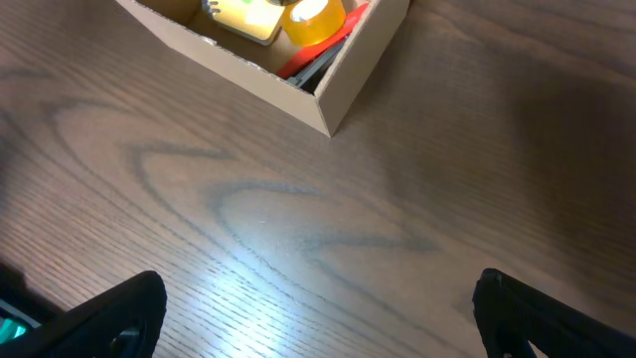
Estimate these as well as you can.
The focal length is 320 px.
**Question:** how far is the box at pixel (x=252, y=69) off the gripper line vertically in the hand cam
A: down: 0.049m B: up: 0.049m
**Answer:** B

**Question:** How far does the camera sit from the box?
A: 0.139m B: 0.432m C: 0.296m D: 0.202m
**Answer:** D

**Question:** How far is the yellow tape roll from the end effector fingertips?
A: 0.392m B: 0.230m
**Answer:** B

**Question:** What is the lateral distance, with direction, from the gripper tips to the box?
A: left: 0.040m B: right: 0.040m
**Answer:** A

